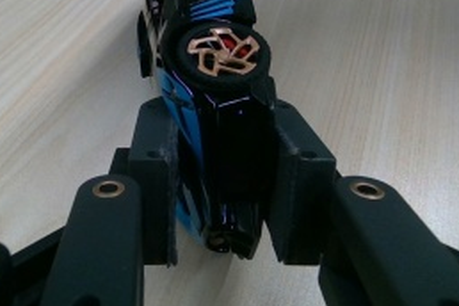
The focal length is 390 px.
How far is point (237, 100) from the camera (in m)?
0.083
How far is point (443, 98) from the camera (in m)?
0.160
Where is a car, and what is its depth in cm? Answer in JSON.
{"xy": [203, 52], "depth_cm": 8.8}
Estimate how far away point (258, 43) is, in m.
0.090
